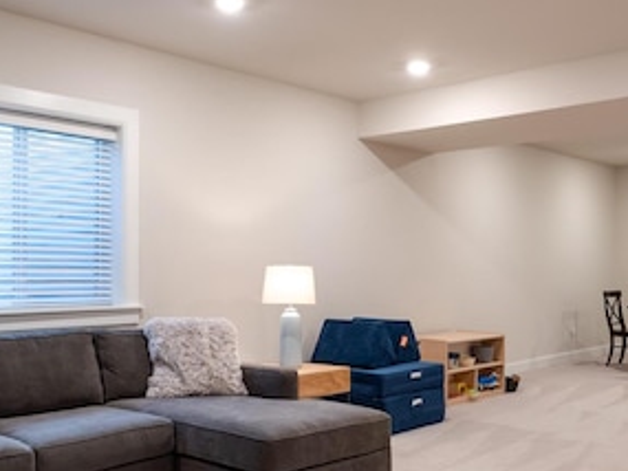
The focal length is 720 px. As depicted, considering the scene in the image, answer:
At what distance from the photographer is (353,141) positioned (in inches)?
241

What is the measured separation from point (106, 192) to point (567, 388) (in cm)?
505

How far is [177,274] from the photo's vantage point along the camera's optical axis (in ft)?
15.1

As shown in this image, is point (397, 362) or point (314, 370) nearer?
point (314, 370)

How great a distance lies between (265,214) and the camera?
5254 millimetres

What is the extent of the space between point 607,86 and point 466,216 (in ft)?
8.89

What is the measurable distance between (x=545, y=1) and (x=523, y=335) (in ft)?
17.0

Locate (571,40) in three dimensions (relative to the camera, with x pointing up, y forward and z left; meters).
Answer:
(1.18, 4.63, -1.54)

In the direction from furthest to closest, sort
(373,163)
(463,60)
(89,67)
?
1. (373,163)
2. (463,60)
3. (89,67)

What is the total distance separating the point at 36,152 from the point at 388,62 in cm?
242

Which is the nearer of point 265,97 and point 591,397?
point 265,97

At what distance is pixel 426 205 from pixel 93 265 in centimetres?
357

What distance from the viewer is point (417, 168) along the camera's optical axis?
6.81m

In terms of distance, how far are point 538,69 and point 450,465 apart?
2739mm

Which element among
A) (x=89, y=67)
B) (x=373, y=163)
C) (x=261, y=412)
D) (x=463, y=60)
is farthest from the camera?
(x=373, y=163)

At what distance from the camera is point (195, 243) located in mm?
4736

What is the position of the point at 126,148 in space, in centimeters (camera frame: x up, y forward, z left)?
(53, 434, 115)

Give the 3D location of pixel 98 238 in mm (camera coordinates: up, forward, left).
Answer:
(-22, 4296, 1318)

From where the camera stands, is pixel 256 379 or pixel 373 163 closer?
pixel 256 379

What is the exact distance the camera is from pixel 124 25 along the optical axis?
4097 mm

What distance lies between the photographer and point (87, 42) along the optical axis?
4.20 m

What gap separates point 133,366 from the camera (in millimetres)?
3874

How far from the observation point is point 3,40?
381cm
